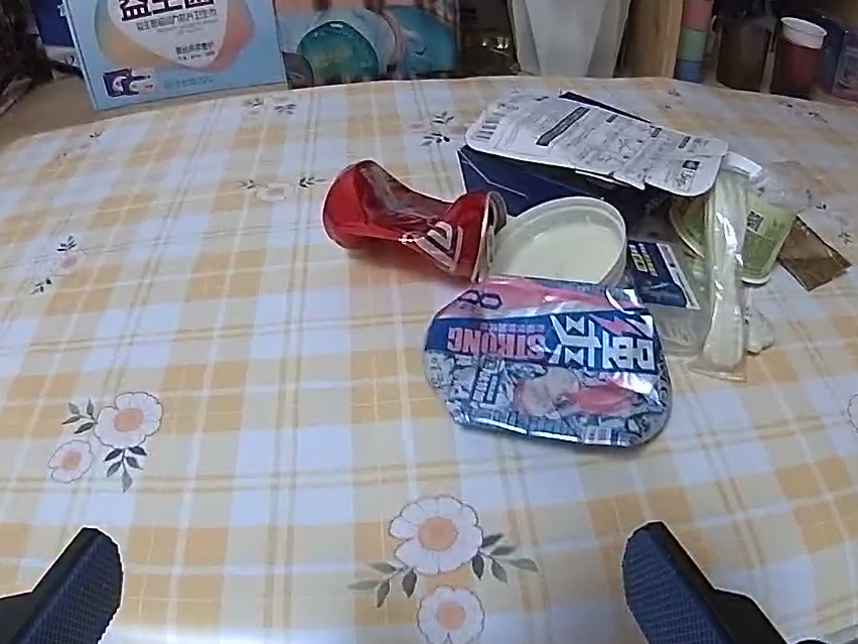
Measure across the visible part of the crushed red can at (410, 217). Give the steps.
Physical size ≈ 10.0 cm
Endpoints: (327, 196), (492, 239)
Apparent size = √((492 - 327)² + (239 - 196)²) = 171 px
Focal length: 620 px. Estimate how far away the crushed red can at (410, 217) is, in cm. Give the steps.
Depth = focal length × physical size / apparent size = 620 × 10.0 / 171 = 36.3 cm
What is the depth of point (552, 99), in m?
0.42
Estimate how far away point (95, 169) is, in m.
0.54
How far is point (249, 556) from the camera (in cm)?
25.7
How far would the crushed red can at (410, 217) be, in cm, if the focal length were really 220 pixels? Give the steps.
Depth = focal length × physical size / apparent size = 220 × 10.0 / 171 = 12.9 cm
